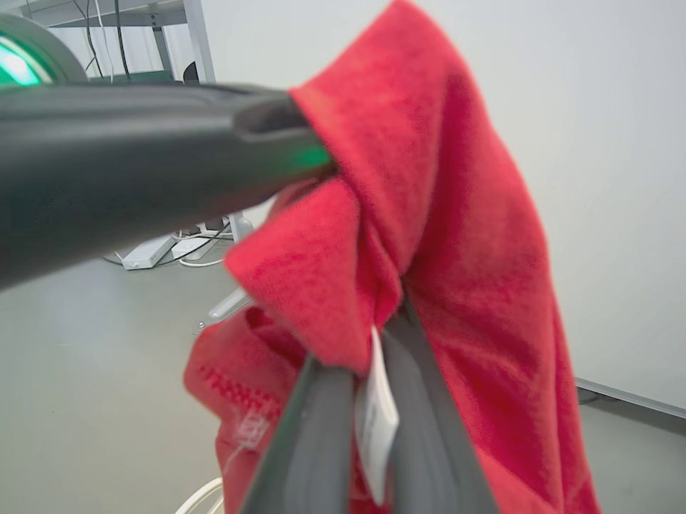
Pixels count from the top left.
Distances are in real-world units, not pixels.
Operator: Checking: how far is the spot at pixel (36, 300) from the spot at pixel (10, 387)? Round it. Spell it out.
Robot: thirty-five centimetres
Operator: What is the direct line distance between the spot at pixel (562, 17) and the spot at pixel (17, 333)? Round it. Spell it out.
Robot: one hundred twenty-six centimetres
Operator: Depth of the spot at pixel (594, 108) from the viewer? Round it. Spell it out.
Robot: thirty-eight centimetres
Operator: Is the spot at pixel (529, 166) further away from the camera than the spot at pixel (17, 333)? (yes/no)
Robot: no
Operator: Please report the distance between the lens and the spot at pixel (562, 17). Round it. Spell it out.
Robot: thirty-six centimetres
Operator: Is the spot at pixel (10, 387) farther from the camera than the spot at pixel (36, 300), or is it the other way around?
Robot: the spot at pixel (36, 300)
Operator: What's the depth of the spot at pixel (24, 370) in this frame? Round it. Spell it out.
Robot: seventy-nine centimetres
